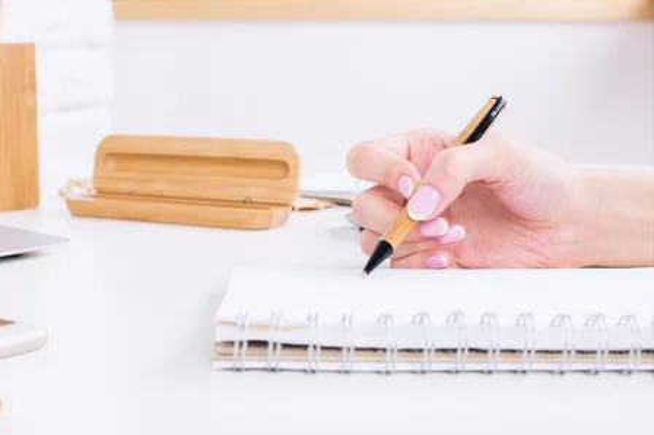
Input: Estimate depth: the wooden pen case.
Output: 44 inches.
Input: Determine the additional camera distance of pixel x=476, y=206 over pixel x=273, y=429.
Output: 11 inches.
Input: Which one is farther, camera-wise: pixel x=393, y=375 or pixel x=151, y=146?
Output: Pixel x=151, y=146.
Input: Roughly how far is pixel x=393, y=375 from the wooden pen case near x=193, y=181 in the actual scene?
Output: 16 inches.
Input: Length of the straight line joining pixel x=273, y=429 and pixel x=151, y=146?
Output: 19 inches.
